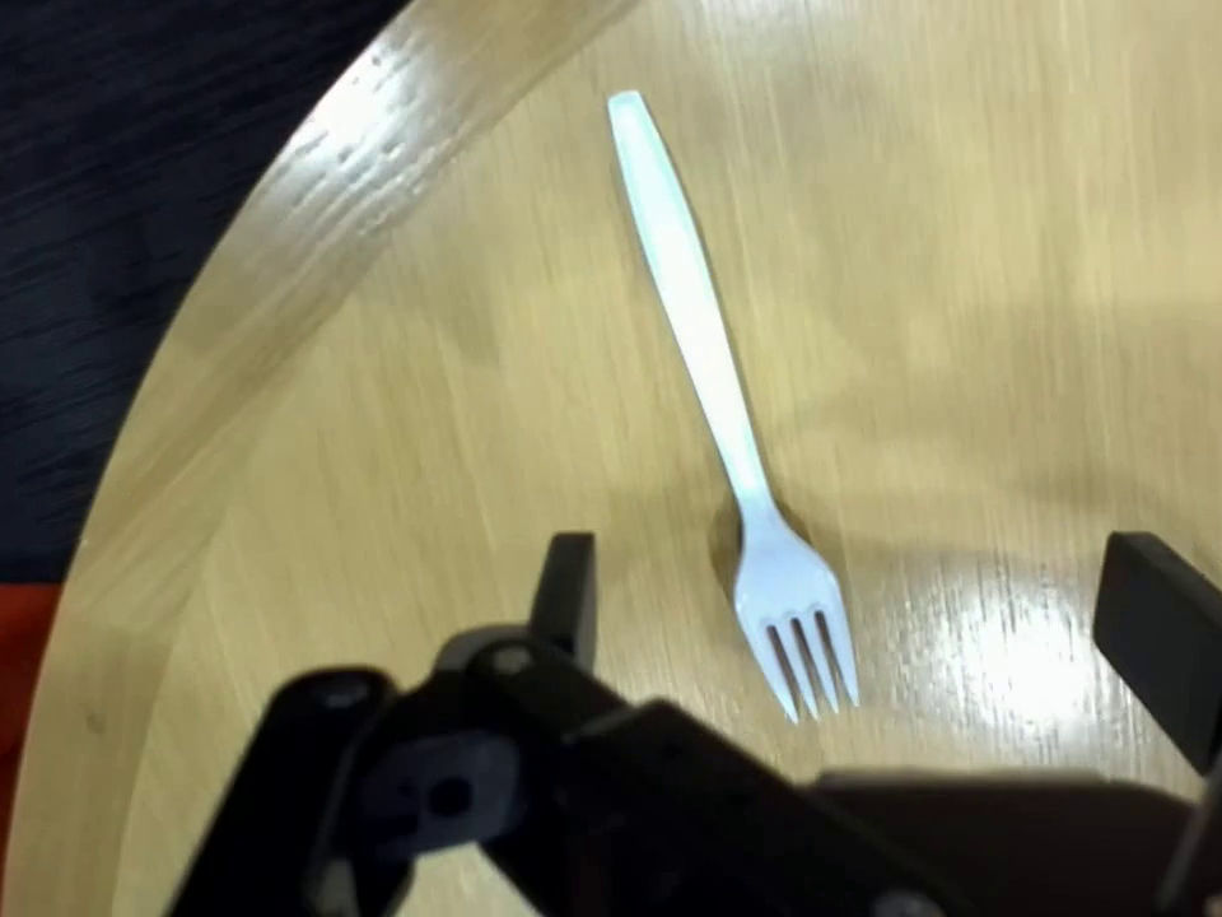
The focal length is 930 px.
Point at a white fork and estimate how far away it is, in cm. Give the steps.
Location: (712, 363)
Edges: (618, 93), (822, 703)
Span in the image = √((822 - 618)² + (703 - 93)²) = 643 px
True span ≈ 15.6 cm
Distance = focal length × true span / span in the image = 930 × 15.6 / 643 = 22.6 cm
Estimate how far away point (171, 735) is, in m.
0.250
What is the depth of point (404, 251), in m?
0.218
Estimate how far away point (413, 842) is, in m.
0.114
